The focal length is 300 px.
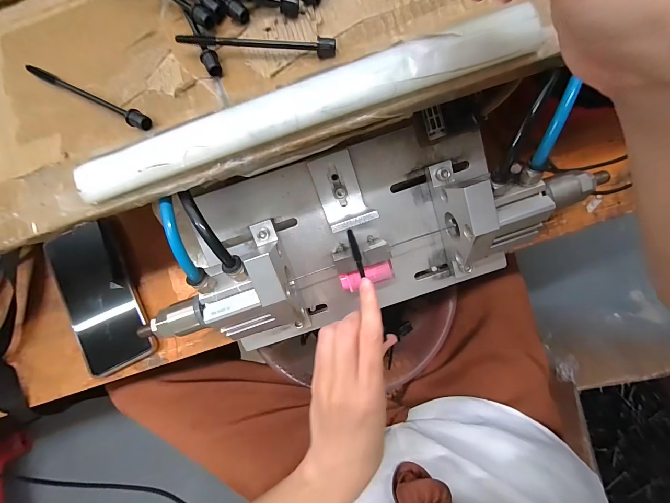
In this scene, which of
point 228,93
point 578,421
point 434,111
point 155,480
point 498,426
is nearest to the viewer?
point 228,93

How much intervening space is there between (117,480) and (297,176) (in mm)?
1535

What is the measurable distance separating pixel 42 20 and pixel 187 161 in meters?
0.159

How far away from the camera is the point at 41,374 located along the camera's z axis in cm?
33.3

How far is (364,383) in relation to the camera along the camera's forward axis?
0.664 feet

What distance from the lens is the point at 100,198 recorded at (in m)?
0.190

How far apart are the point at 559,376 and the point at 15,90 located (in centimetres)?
80.8

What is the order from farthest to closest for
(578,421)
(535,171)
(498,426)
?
(578,421) → (498,426) → (535,171)

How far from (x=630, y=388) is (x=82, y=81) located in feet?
3.342

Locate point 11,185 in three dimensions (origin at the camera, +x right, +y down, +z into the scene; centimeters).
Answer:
(-22.2, -4.5, 20.3)

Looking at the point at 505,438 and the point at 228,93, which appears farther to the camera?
the point at 505,438

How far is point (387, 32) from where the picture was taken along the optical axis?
18.6cm

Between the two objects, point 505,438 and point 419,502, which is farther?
point 505,438

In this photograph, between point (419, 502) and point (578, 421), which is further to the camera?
point (578, 421)

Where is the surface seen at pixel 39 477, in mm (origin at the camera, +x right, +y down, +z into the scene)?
(-1038, 794, 1041)

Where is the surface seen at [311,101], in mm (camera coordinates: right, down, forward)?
(-14, -89, 175)

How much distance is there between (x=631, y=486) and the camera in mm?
594

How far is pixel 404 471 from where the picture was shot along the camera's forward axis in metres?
0.318

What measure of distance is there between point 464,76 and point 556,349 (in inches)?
27.18

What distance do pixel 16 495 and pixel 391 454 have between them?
1.483 m

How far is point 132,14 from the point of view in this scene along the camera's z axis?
0.203m

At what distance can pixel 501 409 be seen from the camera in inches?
14.93

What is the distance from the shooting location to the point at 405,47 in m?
0.173
